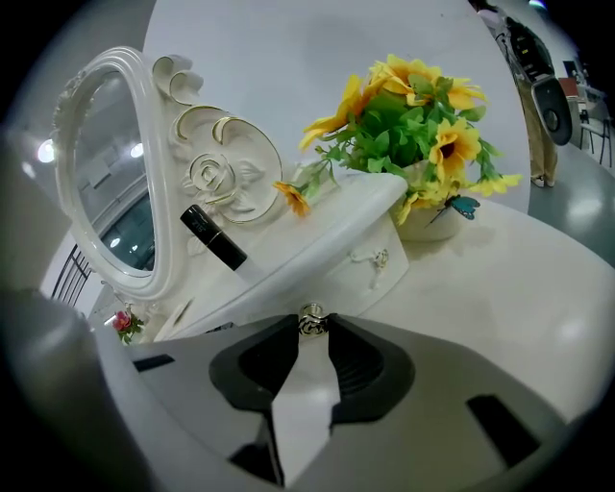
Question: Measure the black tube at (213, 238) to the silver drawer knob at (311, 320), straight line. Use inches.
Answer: About 4.4 in

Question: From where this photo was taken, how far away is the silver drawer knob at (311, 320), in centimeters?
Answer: About 9.9 cm

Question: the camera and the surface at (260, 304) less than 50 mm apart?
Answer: No

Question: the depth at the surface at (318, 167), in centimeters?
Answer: About 10.1 cm

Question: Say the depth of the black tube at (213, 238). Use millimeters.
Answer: About 122 mm

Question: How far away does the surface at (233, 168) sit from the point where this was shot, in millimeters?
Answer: About 151 mm

